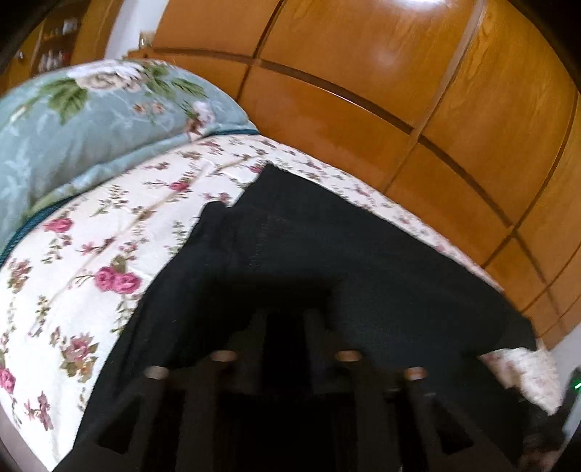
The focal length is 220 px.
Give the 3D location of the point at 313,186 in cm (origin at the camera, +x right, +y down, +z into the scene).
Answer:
(3.6, -8.6, 28.1)

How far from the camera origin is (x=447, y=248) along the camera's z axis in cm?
37.4

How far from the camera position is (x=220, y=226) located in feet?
0.538

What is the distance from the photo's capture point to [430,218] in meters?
0.443

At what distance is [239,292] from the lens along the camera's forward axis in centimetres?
13.2

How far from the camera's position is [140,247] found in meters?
0.128

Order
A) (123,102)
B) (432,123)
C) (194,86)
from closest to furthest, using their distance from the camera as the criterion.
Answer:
(123,102) → (194,86) → (432,123)

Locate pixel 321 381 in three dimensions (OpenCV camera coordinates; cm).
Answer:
(1.2, 4.3, 6.5)

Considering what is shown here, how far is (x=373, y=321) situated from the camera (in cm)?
15.1

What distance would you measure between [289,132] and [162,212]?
38.0 centimetres

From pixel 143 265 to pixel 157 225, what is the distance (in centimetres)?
3.9

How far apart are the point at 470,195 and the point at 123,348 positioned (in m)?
0.613

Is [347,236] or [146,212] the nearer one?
[146,212]

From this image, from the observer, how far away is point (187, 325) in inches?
4.12

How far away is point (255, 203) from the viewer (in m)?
0.212

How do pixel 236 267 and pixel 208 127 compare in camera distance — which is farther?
pixel 208 127

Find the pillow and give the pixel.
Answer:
[91,120]

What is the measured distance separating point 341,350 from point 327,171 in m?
0.352
